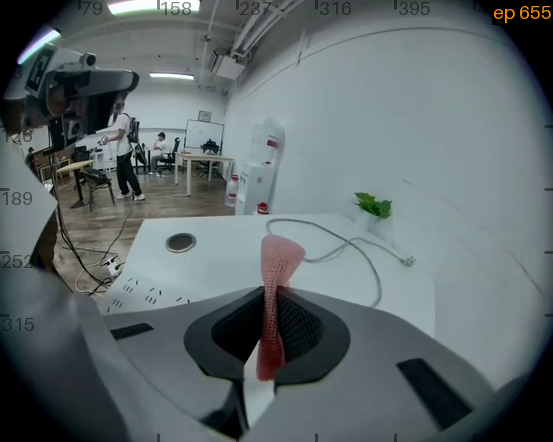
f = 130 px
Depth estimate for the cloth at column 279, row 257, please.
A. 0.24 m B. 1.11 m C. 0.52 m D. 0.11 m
D

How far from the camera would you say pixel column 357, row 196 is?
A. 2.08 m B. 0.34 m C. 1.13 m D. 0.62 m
D

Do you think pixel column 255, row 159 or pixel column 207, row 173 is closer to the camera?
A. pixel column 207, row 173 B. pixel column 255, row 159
B

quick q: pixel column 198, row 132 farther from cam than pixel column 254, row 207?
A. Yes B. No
A

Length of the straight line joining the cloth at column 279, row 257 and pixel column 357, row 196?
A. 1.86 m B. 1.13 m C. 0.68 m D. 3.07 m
C

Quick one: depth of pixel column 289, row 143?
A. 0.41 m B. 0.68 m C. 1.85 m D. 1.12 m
D

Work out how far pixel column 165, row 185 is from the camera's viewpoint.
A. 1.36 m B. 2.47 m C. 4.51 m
B

